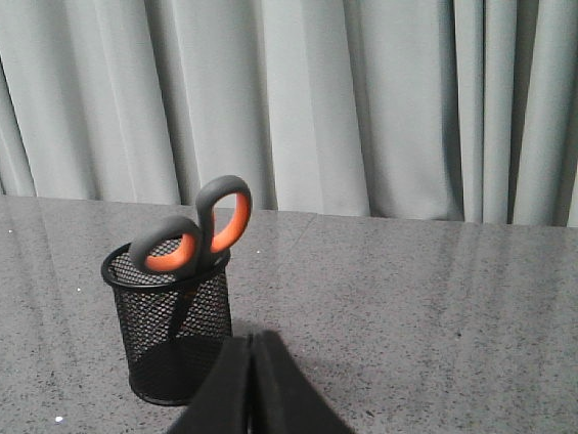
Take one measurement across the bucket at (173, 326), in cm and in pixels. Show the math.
Actual size ≈ 7.7 cm
Opposite edges: (120, 325), (230, 322)
Size in pixels = √((230 − 120)² + (325 − 322)²) = 110 px
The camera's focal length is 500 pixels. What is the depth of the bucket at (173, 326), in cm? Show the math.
Depth = focal length × actual size ÷ size in pixels = 500 × 7.7 ÷ 110 = 35.0 cm
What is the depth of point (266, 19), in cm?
61.4
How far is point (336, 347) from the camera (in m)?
0.401
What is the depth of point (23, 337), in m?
0.450
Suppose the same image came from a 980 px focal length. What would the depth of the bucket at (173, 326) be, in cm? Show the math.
Depth = focal length × actual size ÷ size in pixels = 980 × 7.7 ÷ 110 = 68.6 cm
